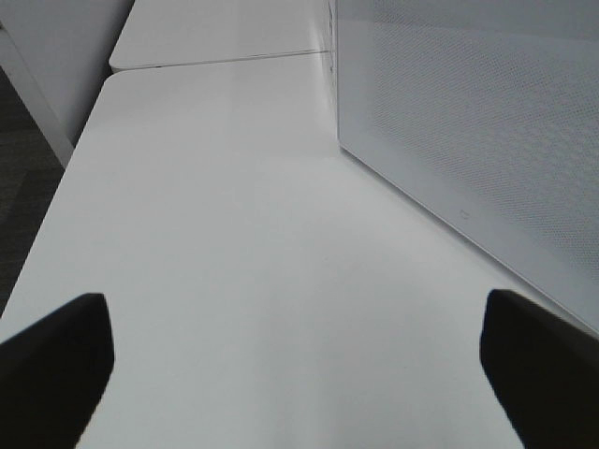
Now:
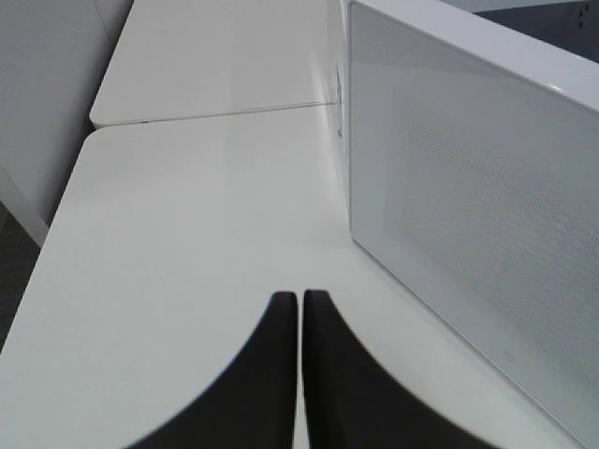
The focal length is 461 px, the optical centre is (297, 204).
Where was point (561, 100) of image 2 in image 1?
out of view
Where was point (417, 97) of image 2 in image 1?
out of view
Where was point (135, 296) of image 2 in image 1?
[151, 194]
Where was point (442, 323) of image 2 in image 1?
[412, 207]
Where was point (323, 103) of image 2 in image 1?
[318, 51]
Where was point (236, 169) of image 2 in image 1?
[239, 101]
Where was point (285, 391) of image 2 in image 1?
on the gripper
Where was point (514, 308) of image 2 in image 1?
[464, 164]
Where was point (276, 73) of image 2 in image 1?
[277, 28]
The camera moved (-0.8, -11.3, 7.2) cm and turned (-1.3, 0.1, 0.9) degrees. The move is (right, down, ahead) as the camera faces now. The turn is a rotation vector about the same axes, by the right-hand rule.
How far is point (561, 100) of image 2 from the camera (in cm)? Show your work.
Match in image 1: out of view, so can't triangulate
Estimated depth ≈ 20.6 cm
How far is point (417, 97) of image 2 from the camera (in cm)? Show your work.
Match in image 1: out of view, so can't triangulate
Estimated depth ≈ 28.1 cm
